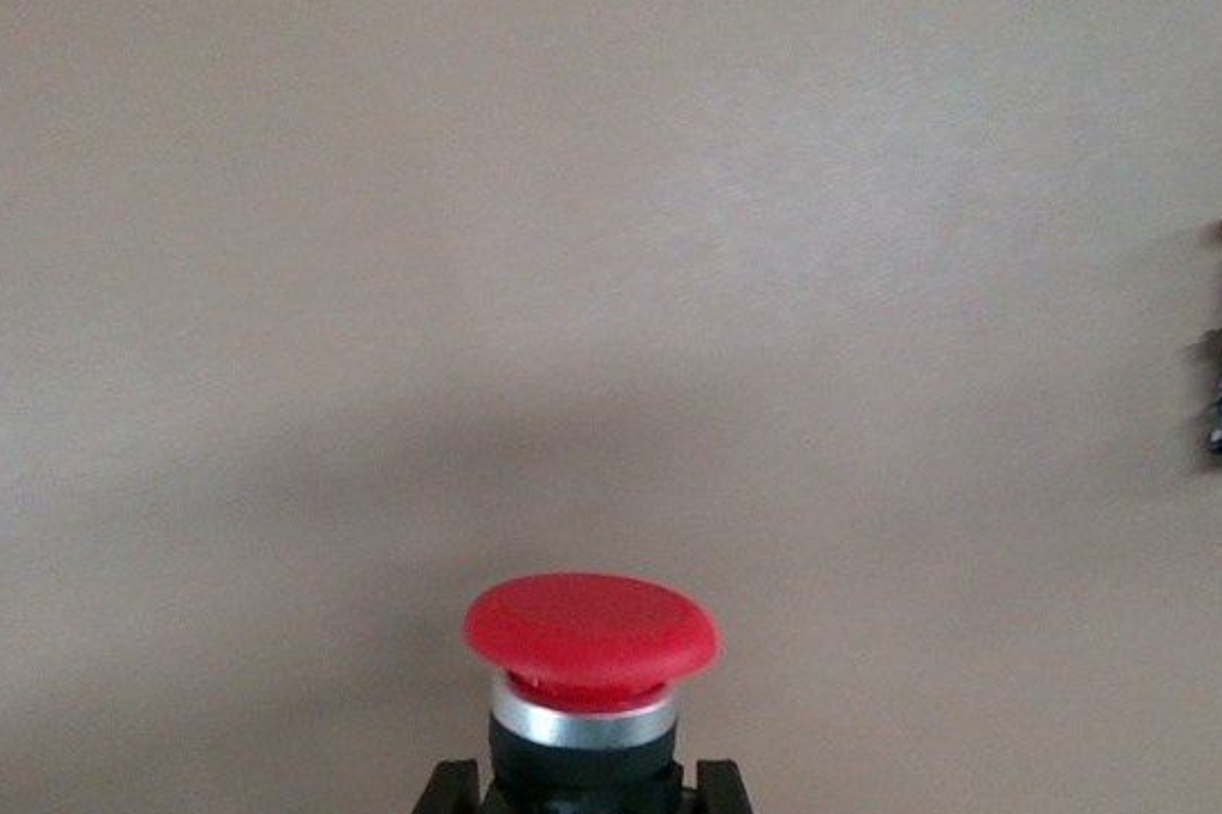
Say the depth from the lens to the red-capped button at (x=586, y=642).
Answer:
Approx. 4.8 in
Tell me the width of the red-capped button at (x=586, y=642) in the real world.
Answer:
Approx. 1.4 in
